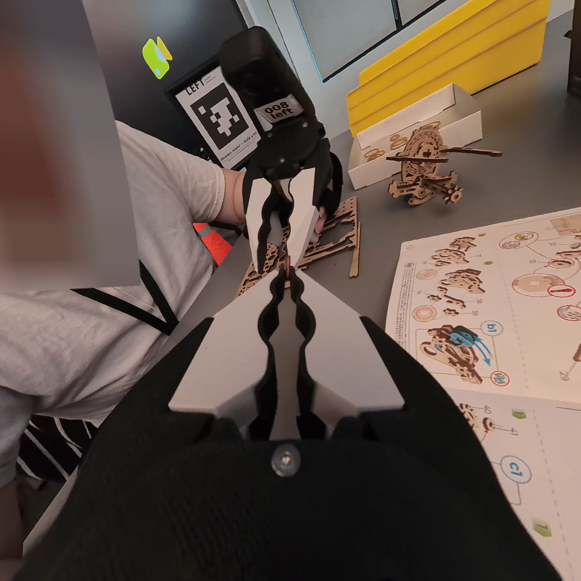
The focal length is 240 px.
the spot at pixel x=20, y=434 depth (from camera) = 236 millimeters
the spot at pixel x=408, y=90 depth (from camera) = 430 millimeters
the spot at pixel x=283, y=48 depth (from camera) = 2247 millimeters
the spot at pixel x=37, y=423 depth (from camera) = 467 millimeters
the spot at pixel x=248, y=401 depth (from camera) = 68 millimeters
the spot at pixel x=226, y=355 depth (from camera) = 79 millimeters
